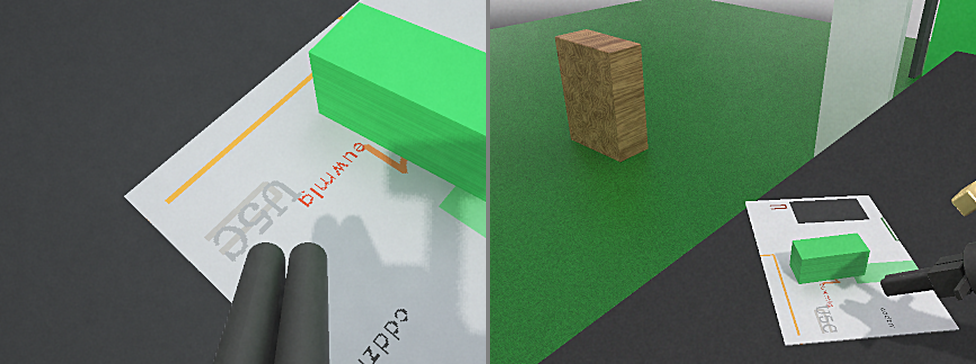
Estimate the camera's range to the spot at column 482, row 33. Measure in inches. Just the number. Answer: 10.4
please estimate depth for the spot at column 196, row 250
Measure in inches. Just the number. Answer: 9.4
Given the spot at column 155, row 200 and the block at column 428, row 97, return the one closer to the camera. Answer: block at column 428, row 97
